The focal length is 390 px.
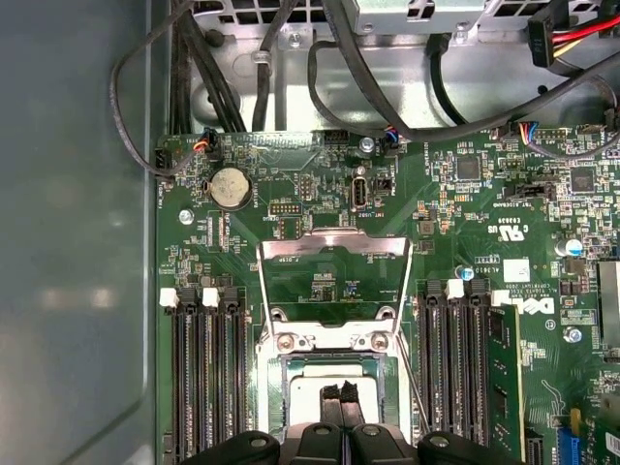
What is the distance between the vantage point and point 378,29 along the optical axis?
0.127 meters

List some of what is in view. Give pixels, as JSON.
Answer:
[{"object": "cpu cover", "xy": [334, 247]}]

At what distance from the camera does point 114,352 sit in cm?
16.4

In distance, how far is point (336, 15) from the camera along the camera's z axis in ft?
0.424

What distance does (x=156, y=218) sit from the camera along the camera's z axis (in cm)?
20.1

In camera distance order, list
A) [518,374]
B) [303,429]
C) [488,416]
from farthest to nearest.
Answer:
[488,416], [518,374], [303,429]

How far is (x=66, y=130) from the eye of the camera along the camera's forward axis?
0.446 feet

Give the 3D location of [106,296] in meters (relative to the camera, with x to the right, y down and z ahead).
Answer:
(-0.084, 0.024, 0.158)

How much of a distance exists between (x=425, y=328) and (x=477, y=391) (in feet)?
0.128

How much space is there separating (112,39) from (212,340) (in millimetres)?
146

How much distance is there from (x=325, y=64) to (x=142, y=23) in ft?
0.318

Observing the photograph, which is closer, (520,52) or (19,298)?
(19,298)

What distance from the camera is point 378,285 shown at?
0.195m

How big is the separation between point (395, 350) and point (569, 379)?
88 millimetres

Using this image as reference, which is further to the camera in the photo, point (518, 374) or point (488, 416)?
point (488, 416)

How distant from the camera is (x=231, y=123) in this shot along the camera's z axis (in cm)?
21.3

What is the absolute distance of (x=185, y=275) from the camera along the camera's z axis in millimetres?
199

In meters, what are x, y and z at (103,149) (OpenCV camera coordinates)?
(-0.085, -0.037, 0.158)
